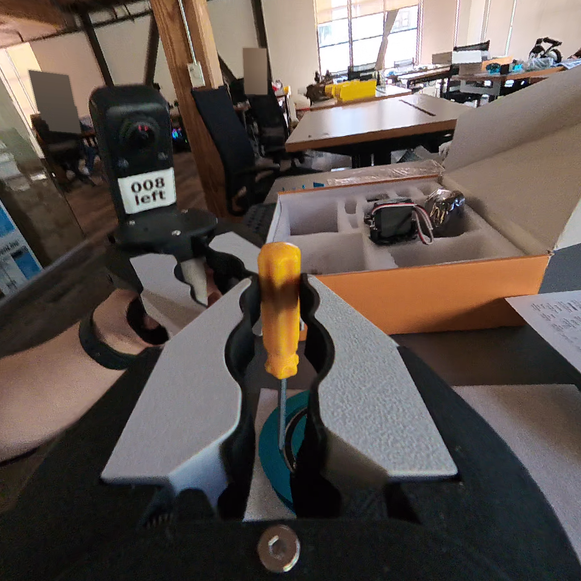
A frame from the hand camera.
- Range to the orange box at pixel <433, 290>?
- Around 13.8 inches
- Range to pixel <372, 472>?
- Around 2.5 inches
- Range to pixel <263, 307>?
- Around 5.7 inches
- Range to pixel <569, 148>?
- Around 19.8 inches
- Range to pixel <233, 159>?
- Around 76.7 inches
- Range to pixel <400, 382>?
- Around 3.3 inches
